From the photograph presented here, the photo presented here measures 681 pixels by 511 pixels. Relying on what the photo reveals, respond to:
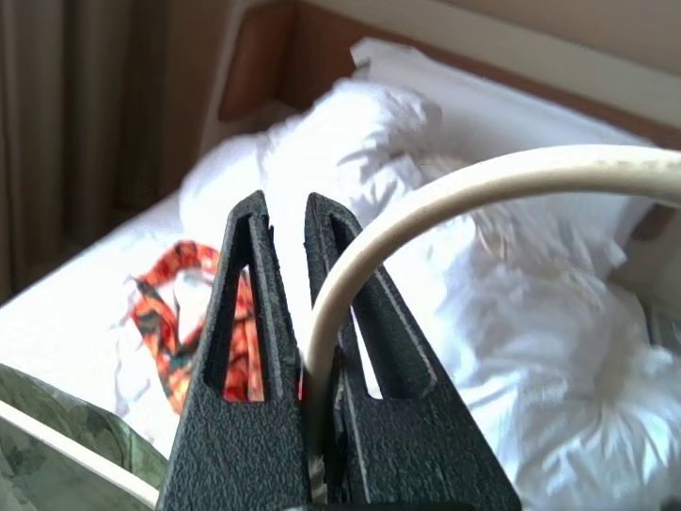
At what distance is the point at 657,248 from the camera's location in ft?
5.758

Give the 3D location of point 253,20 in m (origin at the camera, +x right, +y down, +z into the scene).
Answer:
(-0.225, -0.605, 1.525)

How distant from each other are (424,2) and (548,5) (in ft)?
0.945

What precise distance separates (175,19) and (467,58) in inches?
40.15

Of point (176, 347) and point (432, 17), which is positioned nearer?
point (176, 347)

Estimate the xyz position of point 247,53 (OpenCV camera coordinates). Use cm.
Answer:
(-24.5, -53.1, 155.8)

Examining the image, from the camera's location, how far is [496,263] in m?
1.053

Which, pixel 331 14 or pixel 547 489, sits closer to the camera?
pixel 547 489

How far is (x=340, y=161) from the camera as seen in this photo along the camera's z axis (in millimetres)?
1083

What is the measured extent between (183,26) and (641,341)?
1.599 metres

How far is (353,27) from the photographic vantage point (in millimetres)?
1574

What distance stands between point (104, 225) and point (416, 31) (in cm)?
129.1

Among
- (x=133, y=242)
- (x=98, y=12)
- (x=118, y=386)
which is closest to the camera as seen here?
(x=118, y=386)

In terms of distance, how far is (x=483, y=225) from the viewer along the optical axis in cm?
109.2

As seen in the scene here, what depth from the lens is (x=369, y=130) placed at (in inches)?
43.93

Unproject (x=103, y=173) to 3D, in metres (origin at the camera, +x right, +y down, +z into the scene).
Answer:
(-0.839, -0.289, 2.042)

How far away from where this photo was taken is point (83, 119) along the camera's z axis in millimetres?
1884

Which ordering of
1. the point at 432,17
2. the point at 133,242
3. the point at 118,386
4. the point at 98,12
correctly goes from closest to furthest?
the point at 118,386 < the point at 133,242 < the point at 432,17 < the point at 98,12

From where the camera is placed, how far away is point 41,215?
1.871 metres

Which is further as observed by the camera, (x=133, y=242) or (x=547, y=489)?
(x=133, y=242)

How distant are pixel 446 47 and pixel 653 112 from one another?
47.7 centimetres

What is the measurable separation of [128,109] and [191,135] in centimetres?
24.3

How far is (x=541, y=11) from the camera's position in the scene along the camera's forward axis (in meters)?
1.523
